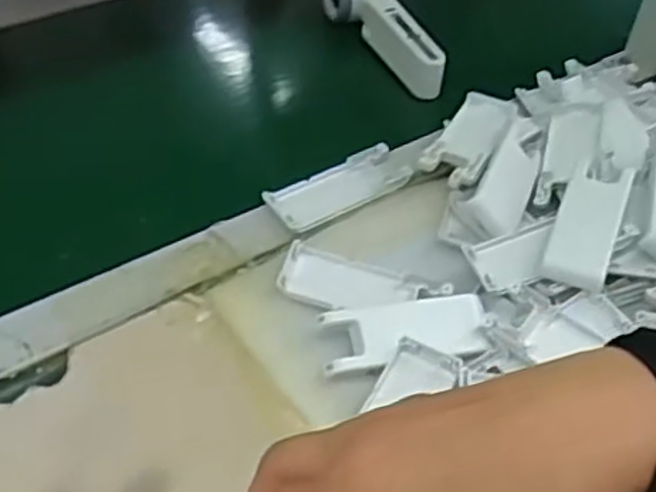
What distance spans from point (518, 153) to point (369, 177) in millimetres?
106

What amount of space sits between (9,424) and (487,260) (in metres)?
0.293

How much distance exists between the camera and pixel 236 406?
1.540ft

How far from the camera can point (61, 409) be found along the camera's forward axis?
1.505 ft

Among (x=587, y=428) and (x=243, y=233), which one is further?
(x=243, y=233)

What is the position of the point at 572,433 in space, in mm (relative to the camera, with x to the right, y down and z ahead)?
(72, 55, 241)

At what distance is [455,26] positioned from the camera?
5.456 ft

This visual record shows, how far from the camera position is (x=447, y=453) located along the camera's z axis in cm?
24.6

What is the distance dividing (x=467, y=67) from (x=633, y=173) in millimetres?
1216

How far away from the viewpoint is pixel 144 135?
114.1 cm

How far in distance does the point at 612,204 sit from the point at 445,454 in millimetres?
321

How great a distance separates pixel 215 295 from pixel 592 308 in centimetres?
23.0

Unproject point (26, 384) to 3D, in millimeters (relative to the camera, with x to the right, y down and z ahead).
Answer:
(-170, 78, 466)

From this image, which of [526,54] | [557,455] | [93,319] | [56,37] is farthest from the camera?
[526,54]

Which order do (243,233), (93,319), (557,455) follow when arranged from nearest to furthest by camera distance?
(557,455) → (93,319) → (243,233)

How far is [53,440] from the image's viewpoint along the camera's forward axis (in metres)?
0.447

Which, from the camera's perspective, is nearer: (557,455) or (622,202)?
(557,455)

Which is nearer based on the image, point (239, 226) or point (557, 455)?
point (557, 455)

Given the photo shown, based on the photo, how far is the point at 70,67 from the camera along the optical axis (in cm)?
106.2

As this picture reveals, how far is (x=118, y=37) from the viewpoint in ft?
3.504

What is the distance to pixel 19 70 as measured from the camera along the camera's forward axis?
1.033 metres

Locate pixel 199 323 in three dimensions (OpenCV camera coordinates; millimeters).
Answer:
(-78, 47, 499)

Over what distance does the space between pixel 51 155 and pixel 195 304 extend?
0.681 m
